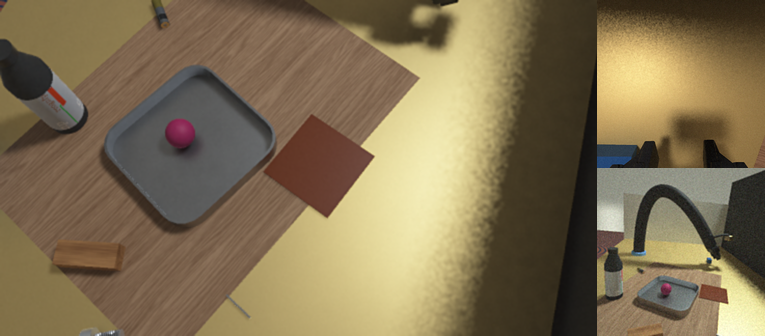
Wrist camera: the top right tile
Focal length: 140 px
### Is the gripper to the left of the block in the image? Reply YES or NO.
NO

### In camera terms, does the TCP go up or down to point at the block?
down

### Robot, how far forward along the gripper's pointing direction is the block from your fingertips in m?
approx. 0.006 m

